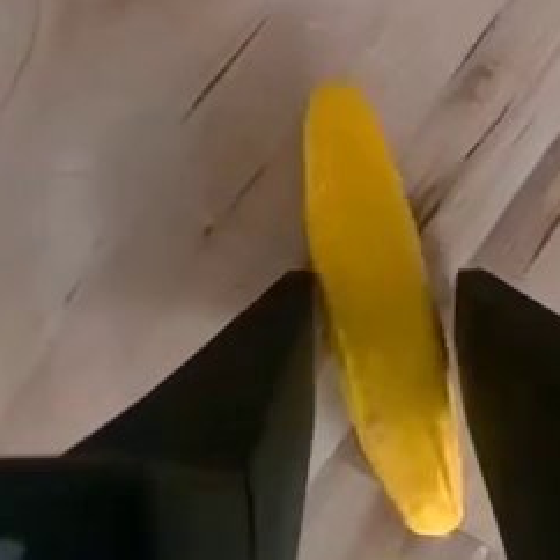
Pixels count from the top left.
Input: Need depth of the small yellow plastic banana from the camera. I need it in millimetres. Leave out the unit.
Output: 101
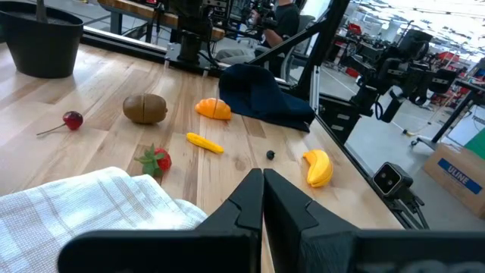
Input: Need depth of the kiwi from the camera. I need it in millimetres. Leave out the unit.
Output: 375
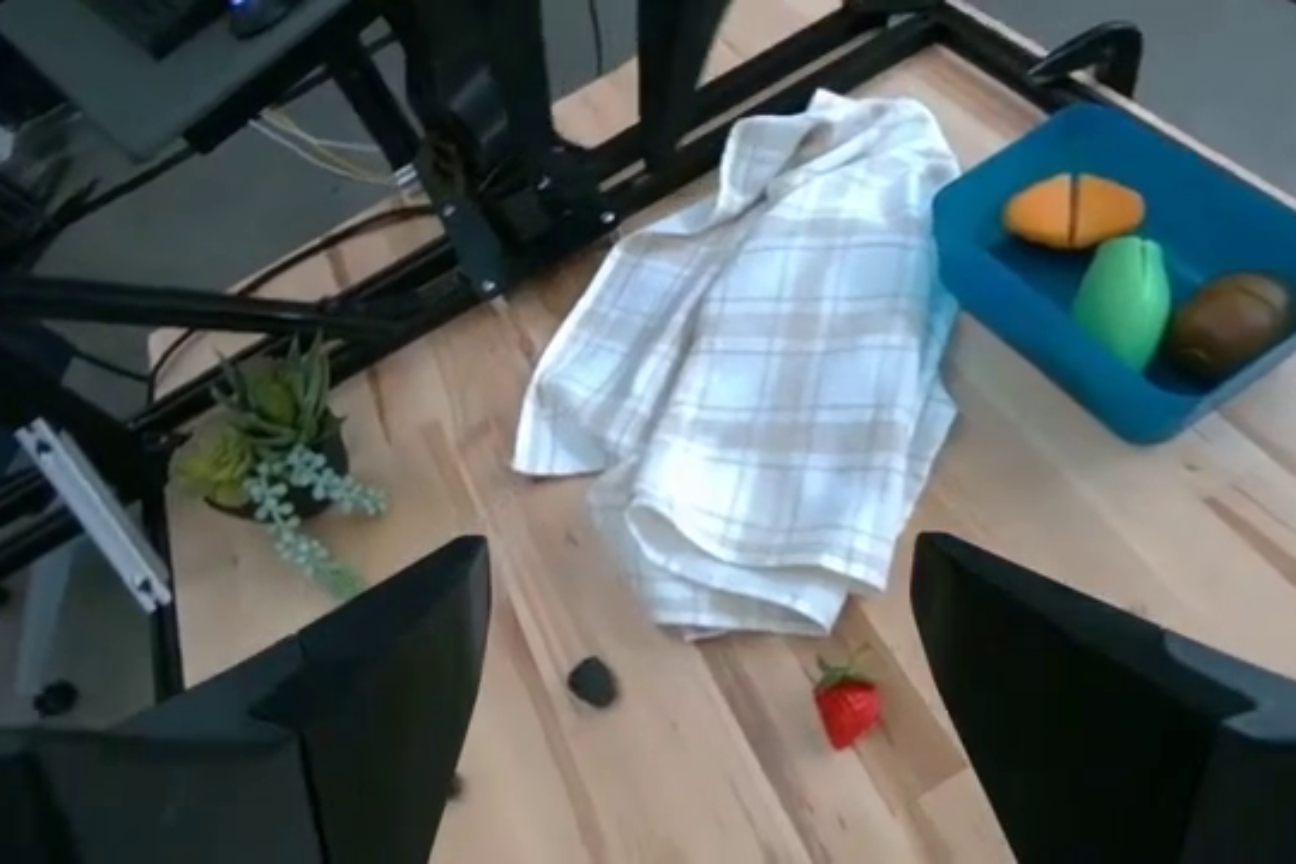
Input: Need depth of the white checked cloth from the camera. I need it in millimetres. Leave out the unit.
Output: 496
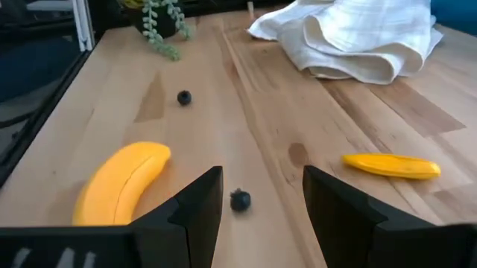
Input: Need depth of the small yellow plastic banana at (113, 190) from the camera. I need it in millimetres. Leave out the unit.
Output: 153
